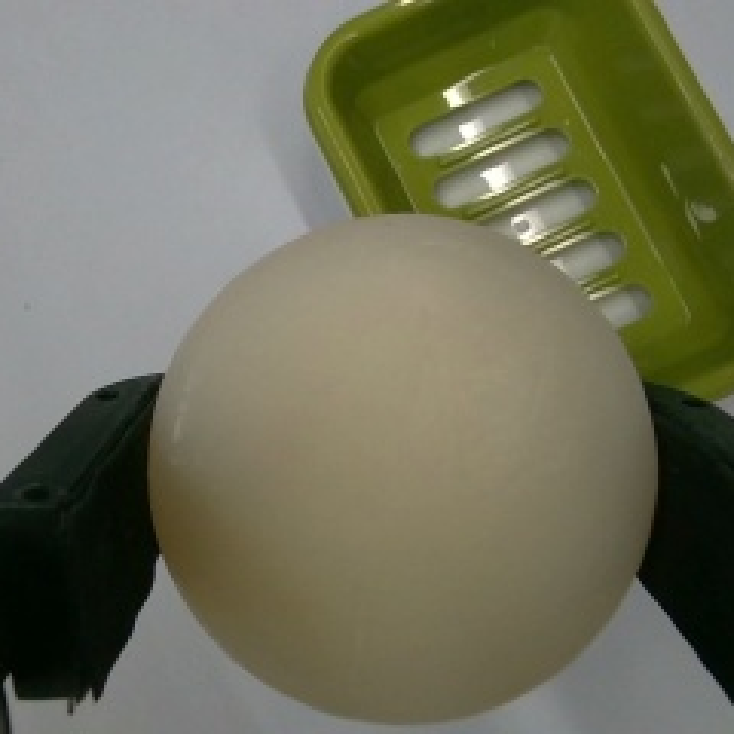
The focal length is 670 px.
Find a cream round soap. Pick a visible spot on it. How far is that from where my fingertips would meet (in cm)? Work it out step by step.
Where the fingertips would meet: at (375, 405), depth ≈ 11.2 cm
Cream round soap: at (402, 454), depth ≈ 7.5 cm
Ahead = object depth - fingertip depth = 7.5 - 11.2 = -3.7 cm
Right of the fingertips ≈ 0.0 cm
Down from the fingertips ≈ 0.3 cm
Straight-line distance = √(ahead² + right² + down²) = √((-3.7)² + 0.0² + 0.3²) = 3.7 cm
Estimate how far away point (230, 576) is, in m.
0.079
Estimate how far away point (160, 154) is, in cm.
21.5
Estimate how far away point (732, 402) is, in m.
0.192
